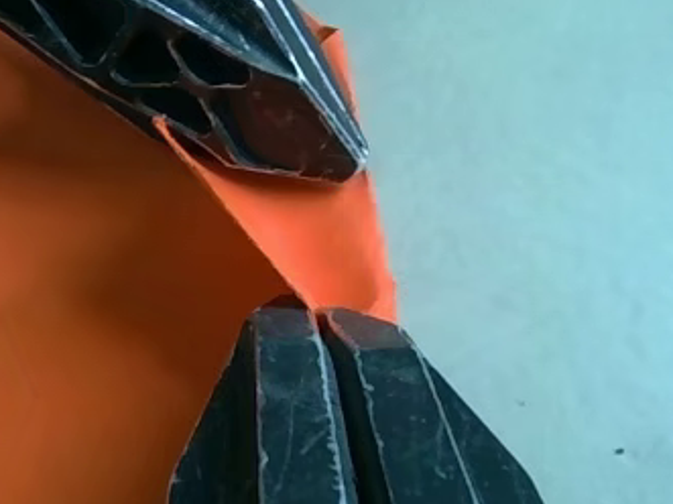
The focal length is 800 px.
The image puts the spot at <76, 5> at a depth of 10 centimeters.
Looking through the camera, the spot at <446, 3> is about 15 centimeters away.
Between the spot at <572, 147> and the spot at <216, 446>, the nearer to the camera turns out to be the spot at <216, 446>.
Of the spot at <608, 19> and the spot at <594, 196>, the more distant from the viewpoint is the spot at <608, 19>.
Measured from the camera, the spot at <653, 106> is 14 centimeters away.
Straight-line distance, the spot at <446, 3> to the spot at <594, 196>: 5 centimeters.
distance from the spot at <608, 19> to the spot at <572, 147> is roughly 4 centimeters
